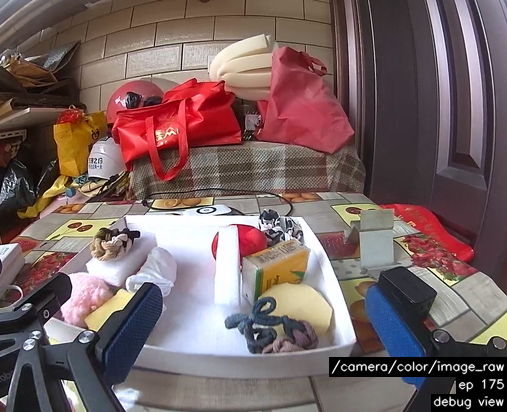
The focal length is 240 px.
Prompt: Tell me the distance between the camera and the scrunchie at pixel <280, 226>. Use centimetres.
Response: roughly 33.9 centimetres

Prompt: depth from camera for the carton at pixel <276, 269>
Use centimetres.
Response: roughly 22.3 centimetres

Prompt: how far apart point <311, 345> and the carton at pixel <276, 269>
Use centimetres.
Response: roughly 8.6 centimetres

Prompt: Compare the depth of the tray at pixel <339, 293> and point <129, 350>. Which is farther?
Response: the tray at pixel <339, 293>

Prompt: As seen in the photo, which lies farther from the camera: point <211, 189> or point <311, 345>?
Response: point <211, 189>

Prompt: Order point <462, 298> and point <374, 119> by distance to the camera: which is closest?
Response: point <462, 298>

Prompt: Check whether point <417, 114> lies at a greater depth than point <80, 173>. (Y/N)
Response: N

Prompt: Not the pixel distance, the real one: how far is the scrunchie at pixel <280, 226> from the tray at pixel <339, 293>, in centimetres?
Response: roughly 15.3 centimetres

